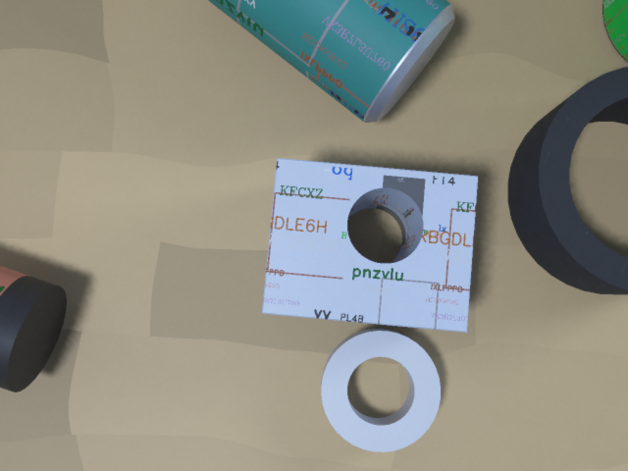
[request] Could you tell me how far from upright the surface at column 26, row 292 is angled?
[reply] About 38°.
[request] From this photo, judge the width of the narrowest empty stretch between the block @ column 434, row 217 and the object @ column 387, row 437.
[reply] About 5mm.
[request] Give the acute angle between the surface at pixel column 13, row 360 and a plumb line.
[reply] About 1°.
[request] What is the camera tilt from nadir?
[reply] About 5°.
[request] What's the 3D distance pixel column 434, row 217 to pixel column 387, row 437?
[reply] About 111mm.
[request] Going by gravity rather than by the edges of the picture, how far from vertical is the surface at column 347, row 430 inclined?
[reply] About 90°.
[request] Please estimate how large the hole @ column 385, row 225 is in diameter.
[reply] About 31mm.
